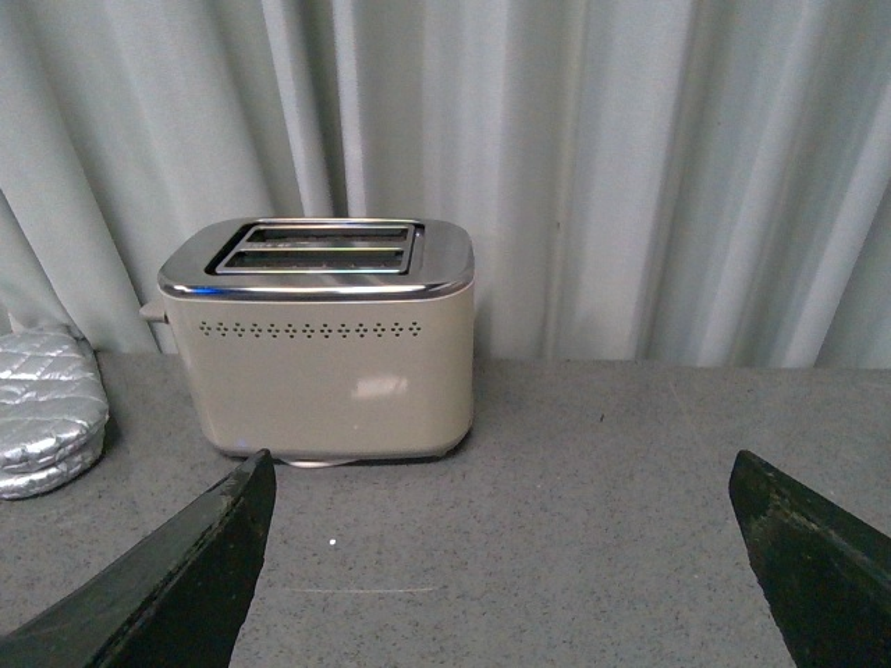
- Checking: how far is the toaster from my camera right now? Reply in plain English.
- I'd say 42.1 cm.
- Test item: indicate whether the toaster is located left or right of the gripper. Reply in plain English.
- Left, that's it.
